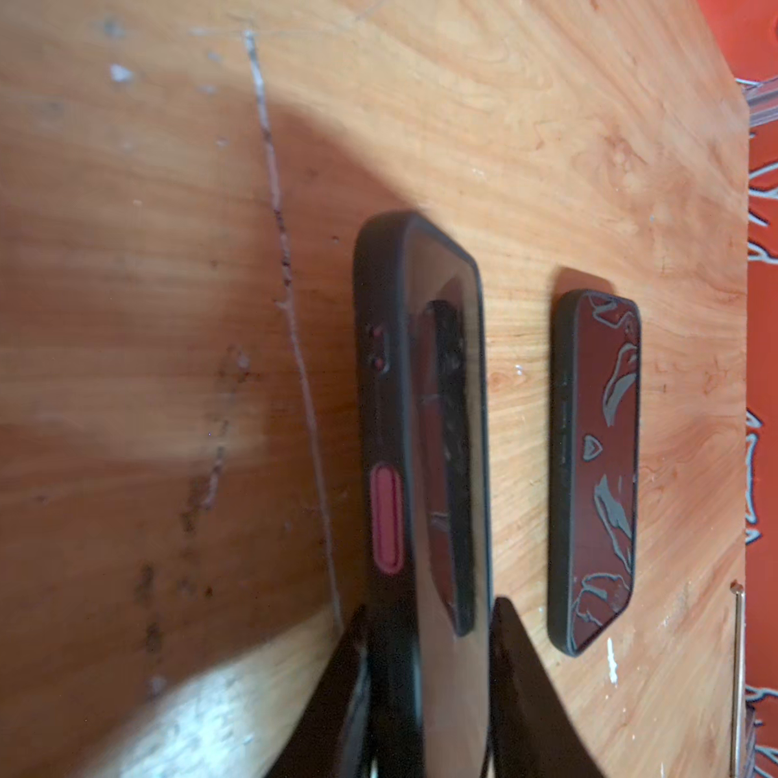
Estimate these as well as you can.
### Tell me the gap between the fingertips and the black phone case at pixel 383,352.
About 2.3in from the black phone case at pixel 383,352.

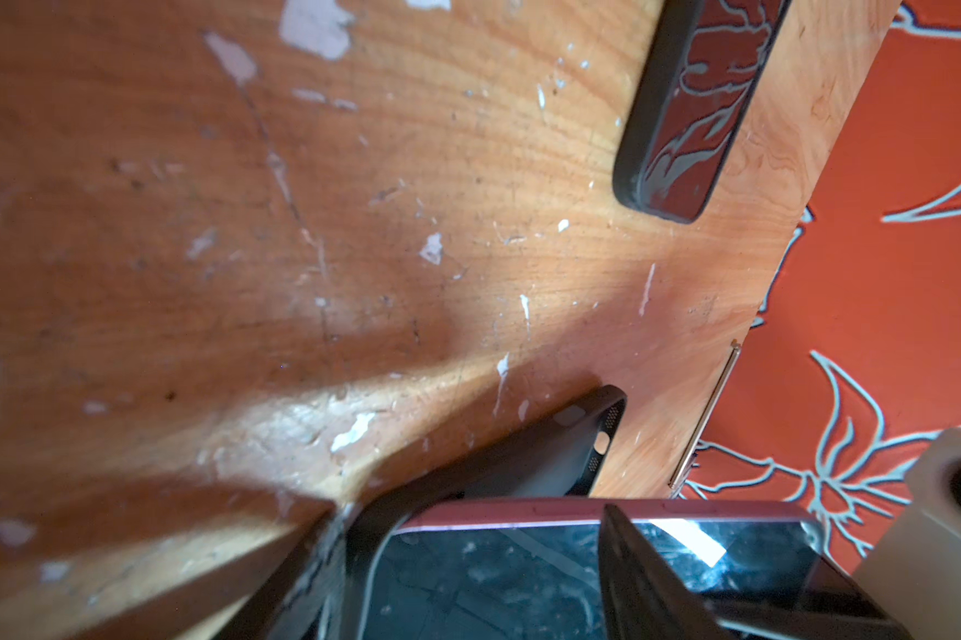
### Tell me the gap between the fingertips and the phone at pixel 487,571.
About 1.0in from the phone at pixel 487,571.

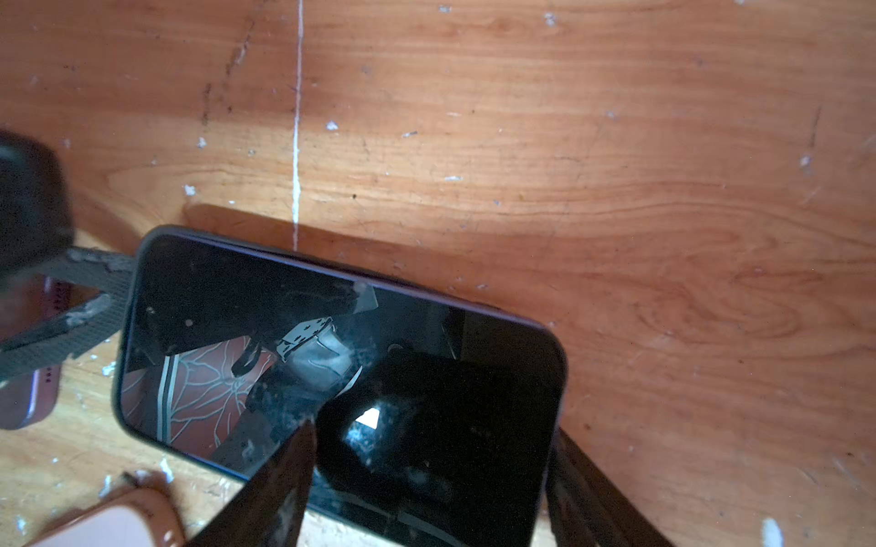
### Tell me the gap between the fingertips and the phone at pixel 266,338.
About 2.3in from the phone at pixel 266,338.

